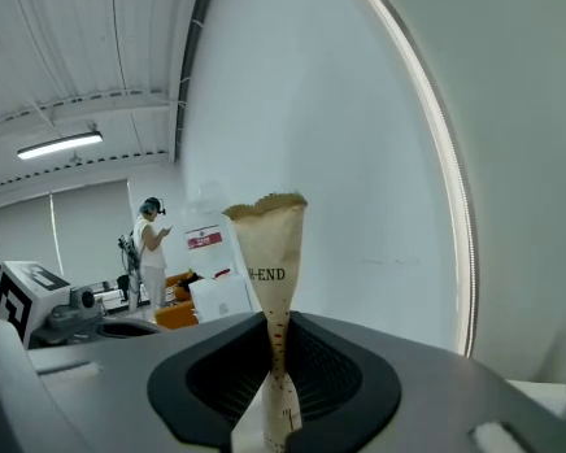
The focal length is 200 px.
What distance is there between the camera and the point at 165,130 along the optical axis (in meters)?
2.637

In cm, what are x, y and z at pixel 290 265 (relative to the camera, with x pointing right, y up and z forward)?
(0.4, -2.0, 9.8)

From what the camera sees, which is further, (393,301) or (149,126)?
(149,126)

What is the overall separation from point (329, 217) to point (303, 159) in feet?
0.519

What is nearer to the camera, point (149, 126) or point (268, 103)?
point (268, 103)

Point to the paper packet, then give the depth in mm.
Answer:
(268, 243), 98 mm

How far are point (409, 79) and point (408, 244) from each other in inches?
10.77

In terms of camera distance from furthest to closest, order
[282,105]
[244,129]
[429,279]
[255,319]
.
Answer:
[244,129]
[282,105]
[429,279]
[255,319]

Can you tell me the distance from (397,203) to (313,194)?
20.9 cm

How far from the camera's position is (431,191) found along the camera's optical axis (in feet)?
0.782

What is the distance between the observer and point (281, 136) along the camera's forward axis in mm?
519

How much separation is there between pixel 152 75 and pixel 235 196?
6.231 feet

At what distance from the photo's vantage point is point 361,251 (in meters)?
0.369

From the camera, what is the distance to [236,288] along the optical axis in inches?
42.31

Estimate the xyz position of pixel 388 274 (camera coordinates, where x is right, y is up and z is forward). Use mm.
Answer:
(190, -88, 323)

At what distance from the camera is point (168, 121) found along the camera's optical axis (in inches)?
94.67

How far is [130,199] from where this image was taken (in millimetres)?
3206

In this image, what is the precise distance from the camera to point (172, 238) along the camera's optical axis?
3.503m
